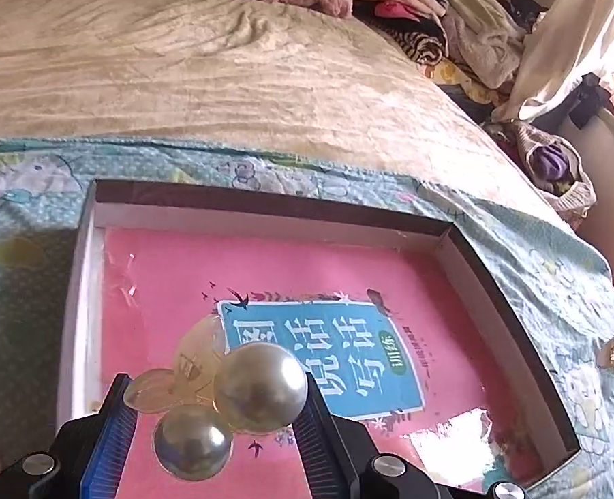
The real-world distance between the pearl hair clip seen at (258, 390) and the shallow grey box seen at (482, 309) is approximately 0.283 meters.
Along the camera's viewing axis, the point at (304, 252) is 0.309 meters out.
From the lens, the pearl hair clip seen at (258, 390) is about 0.093 meters away.
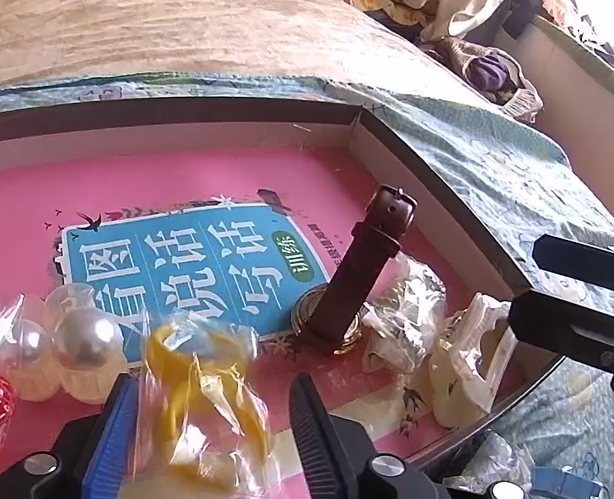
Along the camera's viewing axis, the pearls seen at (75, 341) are 0.109 meters out.
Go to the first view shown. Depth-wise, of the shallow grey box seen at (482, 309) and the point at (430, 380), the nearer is the point at (430, 380).
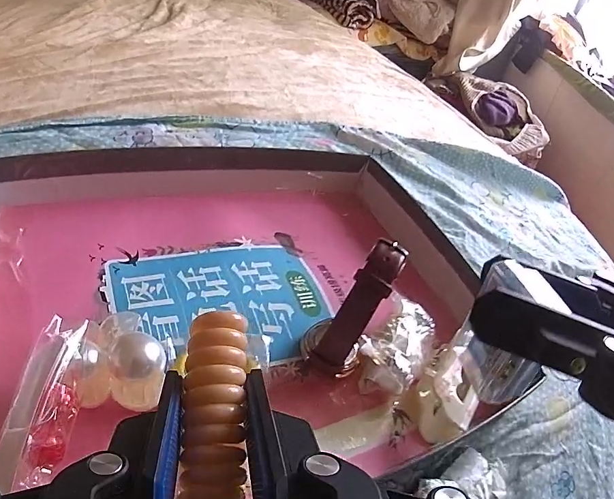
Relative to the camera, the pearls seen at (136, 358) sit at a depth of 0.145 meters.
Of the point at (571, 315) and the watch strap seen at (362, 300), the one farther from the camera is the watch strap seen at (362, 300).
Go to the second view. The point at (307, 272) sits 0.208 meters from the camera.
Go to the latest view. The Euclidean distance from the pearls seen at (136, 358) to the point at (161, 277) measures 0.082 meters.
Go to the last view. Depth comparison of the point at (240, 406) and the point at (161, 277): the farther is the point at (161, 277).
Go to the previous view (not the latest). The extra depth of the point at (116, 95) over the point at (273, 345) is 0.109 meters.
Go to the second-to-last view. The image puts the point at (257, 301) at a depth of 0.185 meters.
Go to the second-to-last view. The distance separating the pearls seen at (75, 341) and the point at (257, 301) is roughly 0.089 meters.
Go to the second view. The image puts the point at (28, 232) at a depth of 0.171 meters.
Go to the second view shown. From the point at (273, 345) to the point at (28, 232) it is 0.129 meters.
